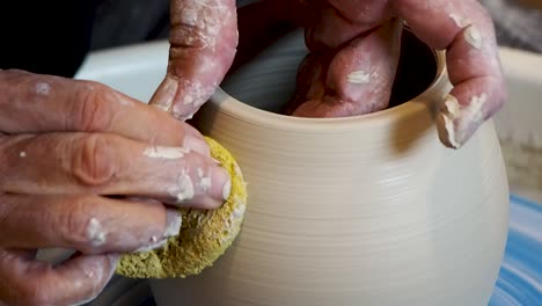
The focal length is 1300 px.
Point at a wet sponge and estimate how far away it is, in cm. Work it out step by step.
Pixel: (195, 233)
Endpoints: (152, 277), (244, 182)
Apparent span = sqrt((244 - 152)**2 + (277 - 182)**2) = 132 px
Physical span ~ 5.2 cm
Distance from the camera = focal length * physical span / apparent span = 1300 * 5.2 / 132 = 51.2 cm
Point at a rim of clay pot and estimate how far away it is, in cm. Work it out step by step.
Pixel: (336, 123)
Endpoints: (213, 107), (442, 95)
Apparent span = sqrt((442 - 213)**2 + (107 - 95)**2) = 229 px
Physical span ~ 9.2 cm
Distance from the camera = focal length * physical span / apparent span = 1300 * 9.2 / 229 = 52.2 cm
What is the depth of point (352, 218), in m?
0.51
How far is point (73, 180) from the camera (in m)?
0.48
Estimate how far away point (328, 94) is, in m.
0.56
